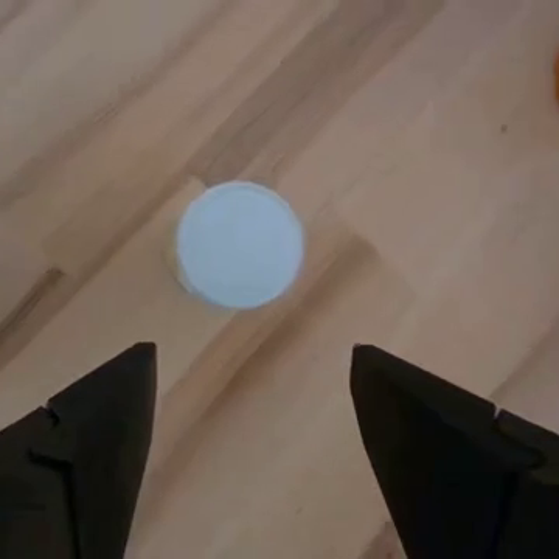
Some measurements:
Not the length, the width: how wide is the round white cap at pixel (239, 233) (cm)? Looks like 2.7 centimeters.
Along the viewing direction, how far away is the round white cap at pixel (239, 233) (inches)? Maybe 4.2 inches.
